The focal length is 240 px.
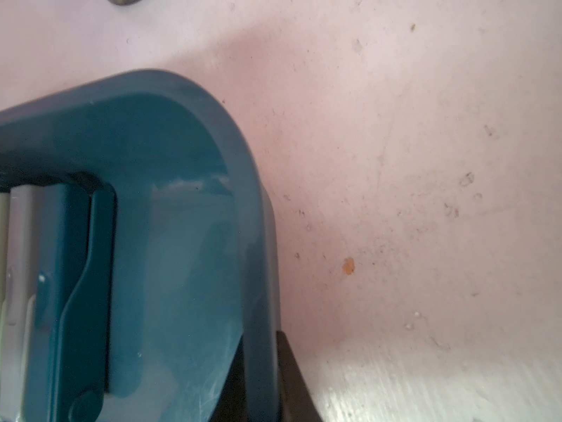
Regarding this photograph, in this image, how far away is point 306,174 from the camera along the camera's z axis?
0.425ft

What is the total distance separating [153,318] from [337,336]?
0.110 metres

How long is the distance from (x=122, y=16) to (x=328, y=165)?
20.0 cm

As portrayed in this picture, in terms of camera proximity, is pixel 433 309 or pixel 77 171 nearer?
pixel 433 309

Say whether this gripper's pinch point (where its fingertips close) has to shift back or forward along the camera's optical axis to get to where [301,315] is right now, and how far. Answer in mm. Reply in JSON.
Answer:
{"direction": "forward", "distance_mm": 31}

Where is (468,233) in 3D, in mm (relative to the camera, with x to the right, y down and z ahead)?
(81, 9, 110)

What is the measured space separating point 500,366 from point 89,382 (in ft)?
0.690

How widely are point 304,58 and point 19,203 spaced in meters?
0.194

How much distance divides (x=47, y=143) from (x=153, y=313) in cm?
10.6

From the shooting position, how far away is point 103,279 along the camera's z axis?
0.144 metres

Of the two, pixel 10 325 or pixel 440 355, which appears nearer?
pixel 440 355

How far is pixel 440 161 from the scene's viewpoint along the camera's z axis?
0.114 meters

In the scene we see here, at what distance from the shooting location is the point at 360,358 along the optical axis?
0.385ft

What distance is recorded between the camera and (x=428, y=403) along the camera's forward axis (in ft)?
0.358

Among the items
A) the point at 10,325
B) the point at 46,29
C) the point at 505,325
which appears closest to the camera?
the point at 505,325

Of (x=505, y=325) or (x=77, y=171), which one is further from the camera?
(x=77, y=171)

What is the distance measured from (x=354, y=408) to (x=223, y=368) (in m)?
0.070

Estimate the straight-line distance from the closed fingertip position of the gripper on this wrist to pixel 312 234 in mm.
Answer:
55

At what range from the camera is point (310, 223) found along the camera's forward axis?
5.02 inches

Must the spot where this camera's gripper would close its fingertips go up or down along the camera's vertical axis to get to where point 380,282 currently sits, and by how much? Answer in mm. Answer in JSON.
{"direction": "up", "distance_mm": 18}

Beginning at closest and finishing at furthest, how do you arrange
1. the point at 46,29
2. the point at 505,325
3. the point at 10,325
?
the point at 505,325
the point at 10,325
the point at 46,29

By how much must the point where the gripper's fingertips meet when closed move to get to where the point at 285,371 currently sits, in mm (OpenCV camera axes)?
(8, -5, -23)

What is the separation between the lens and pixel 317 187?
12.8cm

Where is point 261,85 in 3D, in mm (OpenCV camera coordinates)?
(-12, -70, 141)

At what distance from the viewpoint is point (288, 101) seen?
0.443ft

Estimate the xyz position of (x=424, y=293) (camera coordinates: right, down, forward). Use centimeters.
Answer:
(6.4, 3.5, 11.2)

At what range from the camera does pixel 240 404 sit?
0.060 meters
